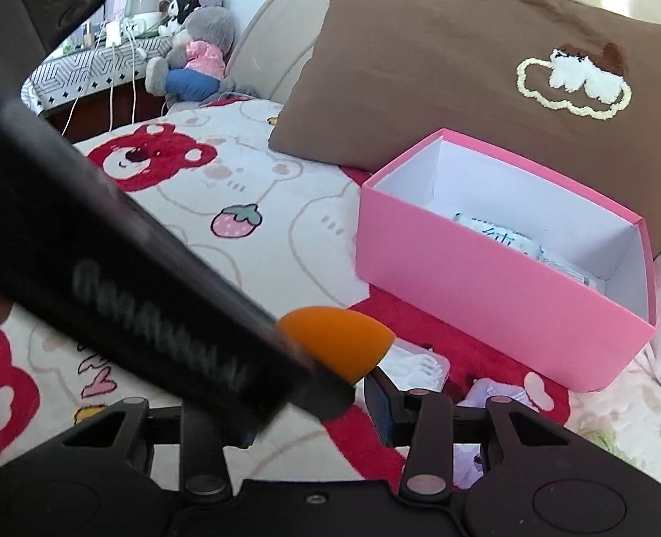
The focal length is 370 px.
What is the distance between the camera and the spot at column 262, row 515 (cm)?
about 4.8 cm
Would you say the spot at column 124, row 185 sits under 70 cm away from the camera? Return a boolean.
true
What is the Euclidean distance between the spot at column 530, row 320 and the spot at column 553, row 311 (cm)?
about 2.5 cm
